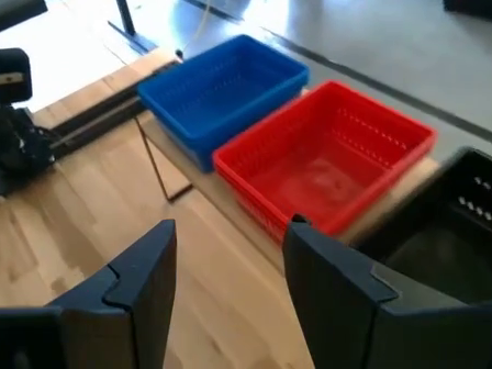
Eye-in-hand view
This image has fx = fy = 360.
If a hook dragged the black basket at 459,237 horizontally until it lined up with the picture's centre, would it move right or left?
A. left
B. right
A
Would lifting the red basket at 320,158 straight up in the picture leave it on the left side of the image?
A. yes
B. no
B
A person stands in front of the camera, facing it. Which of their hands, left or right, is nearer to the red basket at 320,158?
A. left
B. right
A
